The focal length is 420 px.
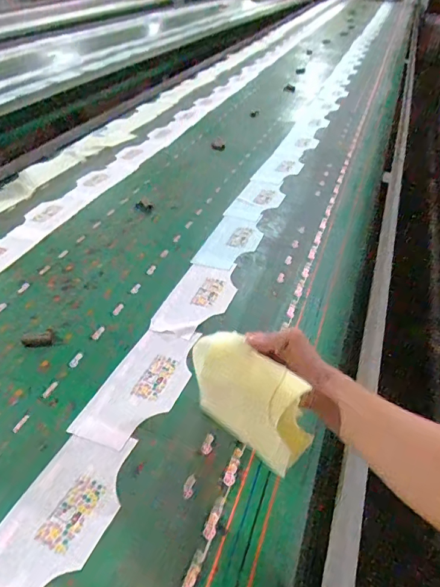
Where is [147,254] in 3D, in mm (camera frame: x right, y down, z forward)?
(-185, -99, 1073)

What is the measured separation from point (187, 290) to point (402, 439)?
593 millimetres

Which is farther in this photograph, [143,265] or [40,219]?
[40,219]

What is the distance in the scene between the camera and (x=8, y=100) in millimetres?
2044

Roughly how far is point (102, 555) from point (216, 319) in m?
0.458

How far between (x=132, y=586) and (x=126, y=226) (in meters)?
0.867

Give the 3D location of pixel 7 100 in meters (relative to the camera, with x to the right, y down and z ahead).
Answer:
(-1.030, -0.936, 2.046)

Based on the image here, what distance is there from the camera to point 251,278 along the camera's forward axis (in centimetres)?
98.1

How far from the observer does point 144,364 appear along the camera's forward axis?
0.790m

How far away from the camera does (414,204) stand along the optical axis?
39.76 inches

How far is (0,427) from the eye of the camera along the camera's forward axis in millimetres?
701

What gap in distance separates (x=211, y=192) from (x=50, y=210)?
0.471 meters

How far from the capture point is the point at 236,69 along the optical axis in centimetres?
209.4

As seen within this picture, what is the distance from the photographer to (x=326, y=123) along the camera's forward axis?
1.716 meters

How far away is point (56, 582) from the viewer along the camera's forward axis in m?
0.525

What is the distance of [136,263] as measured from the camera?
3.435 feet

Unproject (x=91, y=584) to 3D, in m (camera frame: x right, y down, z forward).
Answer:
(-0.160, 0.362, 0.525)

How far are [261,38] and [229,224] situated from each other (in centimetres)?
187.3

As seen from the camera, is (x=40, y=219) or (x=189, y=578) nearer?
(x=189, y=578)

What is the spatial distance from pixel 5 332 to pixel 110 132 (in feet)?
3.603

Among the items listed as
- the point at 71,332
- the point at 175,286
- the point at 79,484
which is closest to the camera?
the point at 79,484

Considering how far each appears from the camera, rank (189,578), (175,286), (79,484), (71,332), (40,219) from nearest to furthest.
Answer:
(189,578) < (79,484) < (71,332) < (175,286) < (40,219)

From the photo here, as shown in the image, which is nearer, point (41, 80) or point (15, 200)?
point (15, 200)
